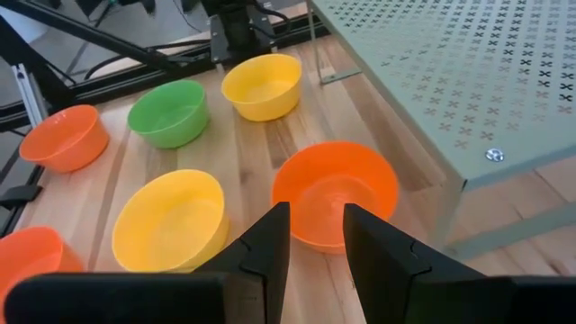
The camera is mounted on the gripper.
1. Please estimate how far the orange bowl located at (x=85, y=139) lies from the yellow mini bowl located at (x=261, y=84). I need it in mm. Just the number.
275
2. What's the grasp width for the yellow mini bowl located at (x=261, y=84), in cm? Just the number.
11.5
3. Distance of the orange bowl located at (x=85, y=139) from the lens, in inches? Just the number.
16.7
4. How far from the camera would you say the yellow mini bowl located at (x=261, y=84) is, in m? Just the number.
0.476
